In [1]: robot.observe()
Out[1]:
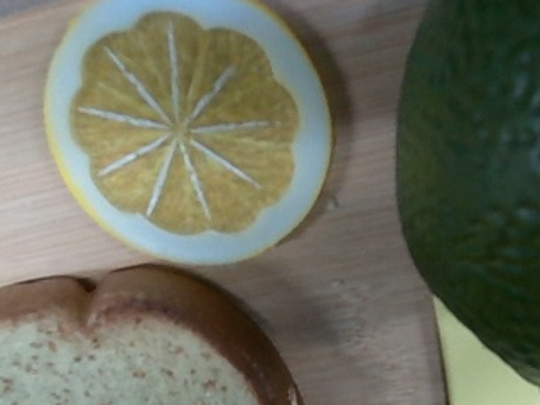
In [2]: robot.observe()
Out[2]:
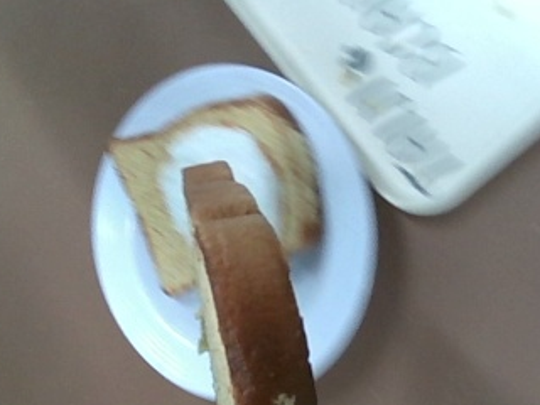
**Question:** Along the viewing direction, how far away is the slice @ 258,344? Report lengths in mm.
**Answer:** 136 mm

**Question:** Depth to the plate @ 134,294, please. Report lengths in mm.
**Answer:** 477 mm

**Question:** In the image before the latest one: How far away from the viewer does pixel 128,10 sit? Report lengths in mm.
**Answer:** 130 mm

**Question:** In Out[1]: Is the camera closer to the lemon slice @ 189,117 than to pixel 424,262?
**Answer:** no

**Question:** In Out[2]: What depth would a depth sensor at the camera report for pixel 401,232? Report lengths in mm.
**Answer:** 404 mm

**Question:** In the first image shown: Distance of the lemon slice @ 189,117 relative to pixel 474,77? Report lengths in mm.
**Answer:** 69 mm

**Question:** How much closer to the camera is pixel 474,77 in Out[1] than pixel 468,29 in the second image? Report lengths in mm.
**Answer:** 301 mm

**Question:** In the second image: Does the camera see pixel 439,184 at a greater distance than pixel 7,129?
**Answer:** no

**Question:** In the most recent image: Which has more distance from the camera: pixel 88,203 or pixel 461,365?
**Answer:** pixel 88,203

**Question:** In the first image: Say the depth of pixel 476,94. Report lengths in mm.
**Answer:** 79 mm

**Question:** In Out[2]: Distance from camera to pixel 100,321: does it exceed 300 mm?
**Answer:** yes

